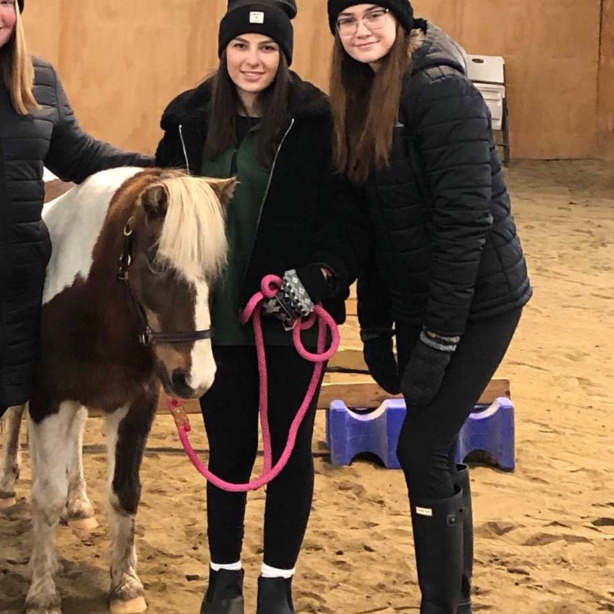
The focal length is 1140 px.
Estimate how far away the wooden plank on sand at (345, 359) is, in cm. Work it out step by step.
Endpoints: (327, 366), (367, 369)
Real size: about 16.5 cm
Size in the image = sqrt((367 - 327)^2 + (369 - 366)^2) = 40 px
Distance from the camera = focal length * real size / size in the image = 1140 * 16.5 / 40 = 470.2 cm
